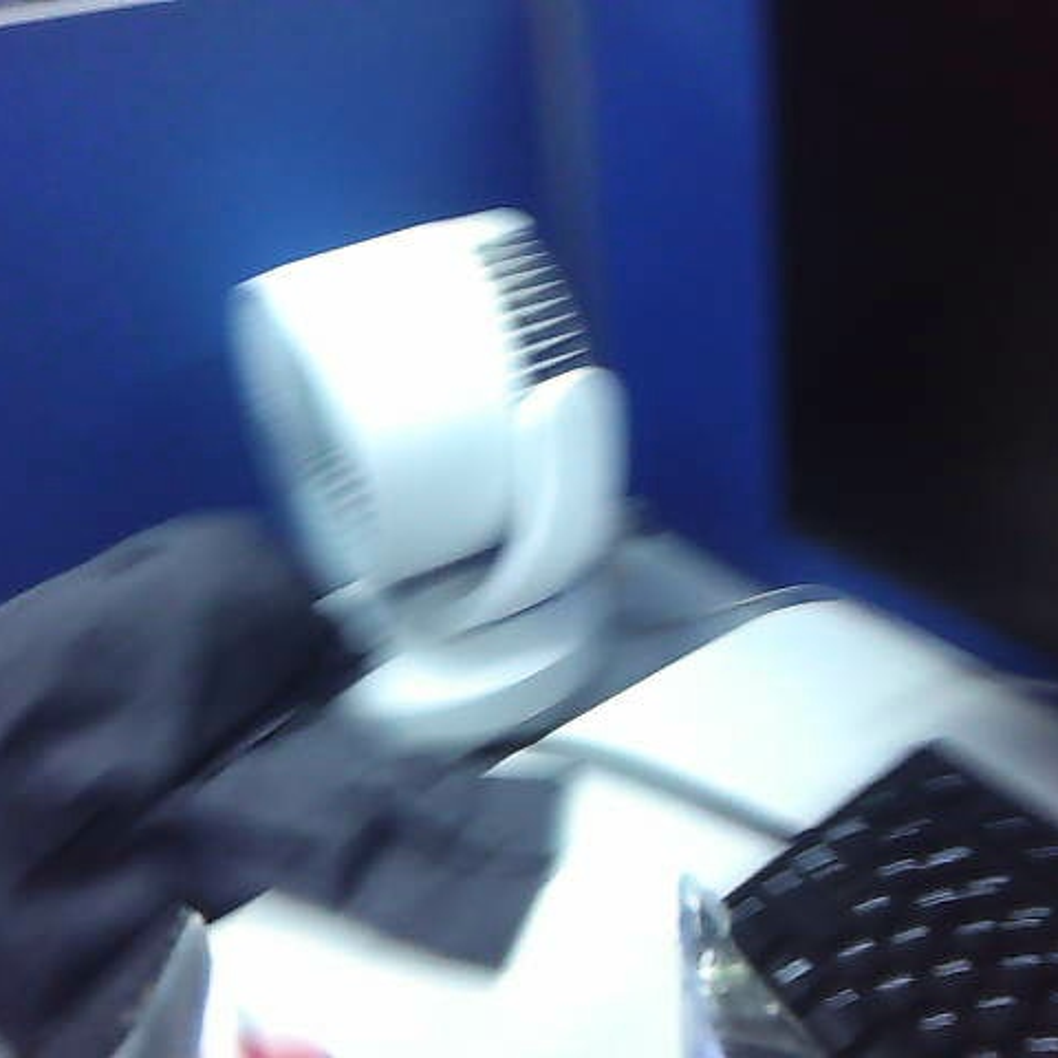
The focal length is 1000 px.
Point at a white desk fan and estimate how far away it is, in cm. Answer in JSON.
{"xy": [435, 408], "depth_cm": 52.3}
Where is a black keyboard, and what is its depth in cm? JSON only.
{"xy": [929, 924], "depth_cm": 39.0}
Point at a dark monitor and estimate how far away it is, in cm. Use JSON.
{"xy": [1001, 166], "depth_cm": 29.9}
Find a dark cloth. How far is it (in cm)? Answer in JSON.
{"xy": [102, 754], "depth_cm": 47.1}
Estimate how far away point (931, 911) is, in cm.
39.4
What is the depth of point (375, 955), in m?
0.45
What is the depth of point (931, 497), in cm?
37.3
